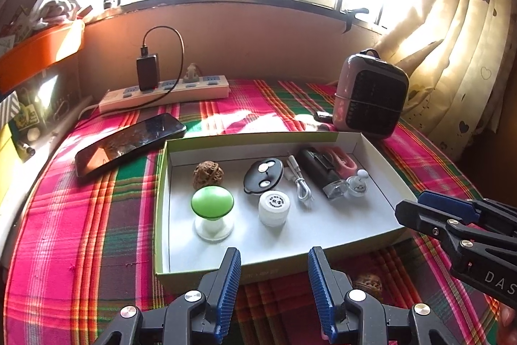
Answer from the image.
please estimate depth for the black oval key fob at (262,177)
About 21.0 cm.
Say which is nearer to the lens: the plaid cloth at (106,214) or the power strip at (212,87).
The plaid cloth.
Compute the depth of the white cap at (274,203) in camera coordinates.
About 18.7 cm.
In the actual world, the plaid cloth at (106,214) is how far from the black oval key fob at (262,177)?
About 16.2 cm.
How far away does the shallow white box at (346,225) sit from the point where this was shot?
About 20.6 cm.
